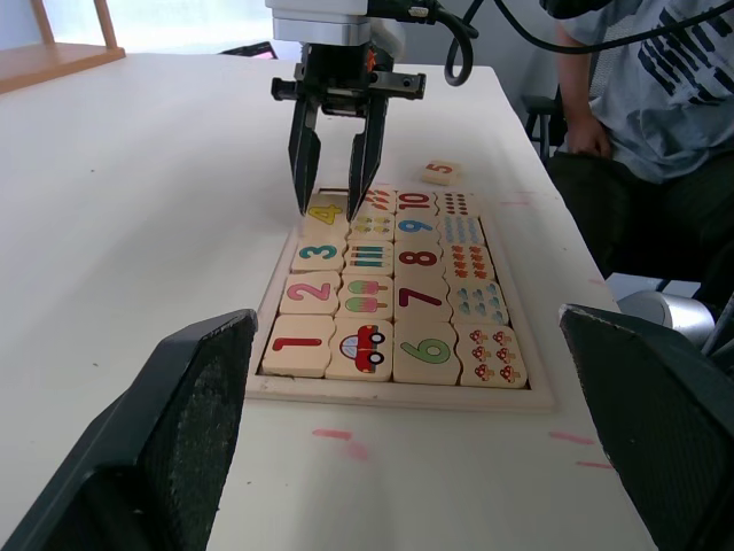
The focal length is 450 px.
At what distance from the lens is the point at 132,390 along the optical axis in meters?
0.063

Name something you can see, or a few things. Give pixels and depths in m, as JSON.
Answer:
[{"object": "seated person", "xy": [642, 93], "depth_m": 0.869}]

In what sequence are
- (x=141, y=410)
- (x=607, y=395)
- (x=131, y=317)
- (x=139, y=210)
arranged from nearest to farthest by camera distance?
1. (x=141, y=410)
2. (x=607, y=395)
3. (x=131, y=317)
4. (x=139, y=210)

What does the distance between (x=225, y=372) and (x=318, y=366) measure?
10.8 cm

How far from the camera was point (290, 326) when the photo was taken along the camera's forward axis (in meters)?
0.210

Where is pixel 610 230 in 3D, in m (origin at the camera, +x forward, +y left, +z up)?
(0.870, -0.473, 0.090)

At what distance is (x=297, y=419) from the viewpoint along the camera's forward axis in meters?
0.171

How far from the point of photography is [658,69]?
837 mm

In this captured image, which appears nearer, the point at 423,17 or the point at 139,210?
the point at 423,17

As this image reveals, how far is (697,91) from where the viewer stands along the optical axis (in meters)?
0.803

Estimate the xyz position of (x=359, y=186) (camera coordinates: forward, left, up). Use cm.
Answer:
(28.0, 0.5, 5.6)

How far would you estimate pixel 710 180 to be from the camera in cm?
81.6

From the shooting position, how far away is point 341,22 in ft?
0.754

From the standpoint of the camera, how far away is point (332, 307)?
0.729 ft

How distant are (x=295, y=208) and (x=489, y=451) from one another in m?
0.206

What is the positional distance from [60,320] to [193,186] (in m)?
0.152

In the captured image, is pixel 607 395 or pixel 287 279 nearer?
pixel 607 395

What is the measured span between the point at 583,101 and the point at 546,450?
0.998m
